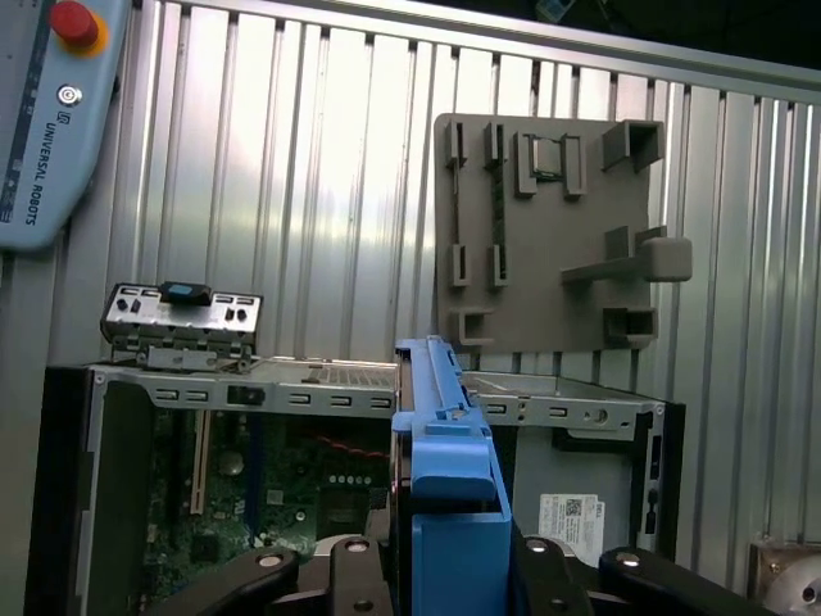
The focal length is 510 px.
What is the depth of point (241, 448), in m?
0.41
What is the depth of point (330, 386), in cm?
27.8
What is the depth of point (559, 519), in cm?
31.0
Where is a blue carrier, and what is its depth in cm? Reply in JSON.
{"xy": [443, 438], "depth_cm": 12.2}
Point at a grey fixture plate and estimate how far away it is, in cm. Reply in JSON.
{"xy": [539, 245], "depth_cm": 46.8}
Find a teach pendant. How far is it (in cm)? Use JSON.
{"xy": [50, 128], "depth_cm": 38.4}
